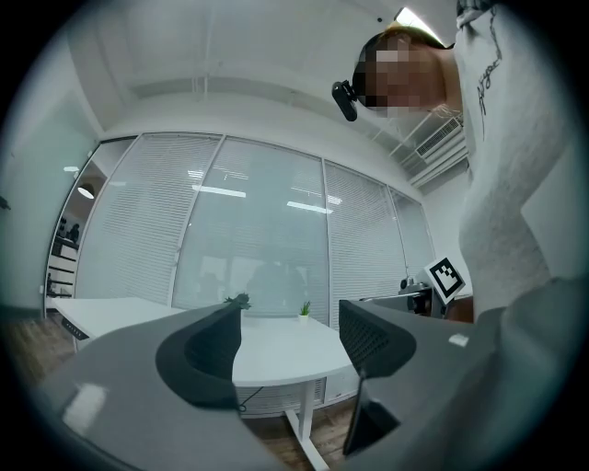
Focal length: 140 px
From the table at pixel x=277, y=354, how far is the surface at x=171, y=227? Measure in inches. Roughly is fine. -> About 39 inches
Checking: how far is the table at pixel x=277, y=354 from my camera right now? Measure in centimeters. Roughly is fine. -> About 35 centimeters
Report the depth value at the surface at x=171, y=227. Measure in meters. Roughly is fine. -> About 0.76 meters
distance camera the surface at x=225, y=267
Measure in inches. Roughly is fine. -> About 32 inches
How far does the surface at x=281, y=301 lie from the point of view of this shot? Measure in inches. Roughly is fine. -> About 34 inches
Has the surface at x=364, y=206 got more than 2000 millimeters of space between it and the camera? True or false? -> False
